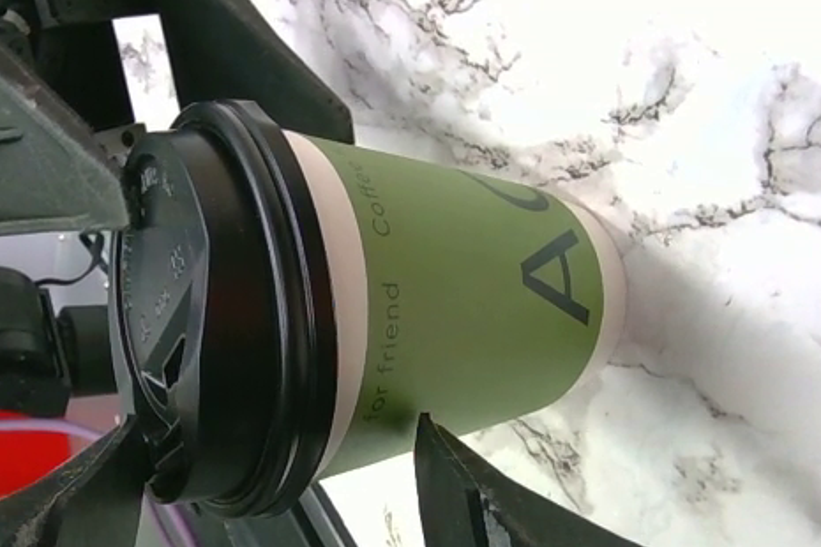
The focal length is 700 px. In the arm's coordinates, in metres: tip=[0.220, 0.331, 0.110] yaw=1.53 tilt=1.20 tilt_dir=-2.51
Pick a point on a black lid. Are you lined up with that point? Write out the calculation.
Black lid: pixel (223, 314)
Spot straight below the gripper: (280, 444)
Offset right in the picture: about 0.021 m (as if seen from straight overhead; perspective puts the point's pixel left of the landing spot)
Offset up in the picture: about 0.028 m
Picture right, in the arm's axes = (cos(yaw), sin(yaw)) = (cos(1.53), sin(1.53)) = (0.041, 0.999)
Picture up, in the arm's axes = (-sin(yaw), cos(yaw)) = (-0.999, 0.041)
Move = offset right * picture right + offset up * picture up = 0.021 * (0.041, 0.999) + 0.028 * (-0.999, 0.041) = (-0.027, 0.022) m
Goal = tip + move = (0.220, 0.331) + (-0.027, 0.022) = (0.193, 0.353) m
Length of the move = sqrt((-0.027)^2 + 0.022^2) = 0.035 m
Lined up (within 0.02 m)? 0.035 >= 0.02, so no
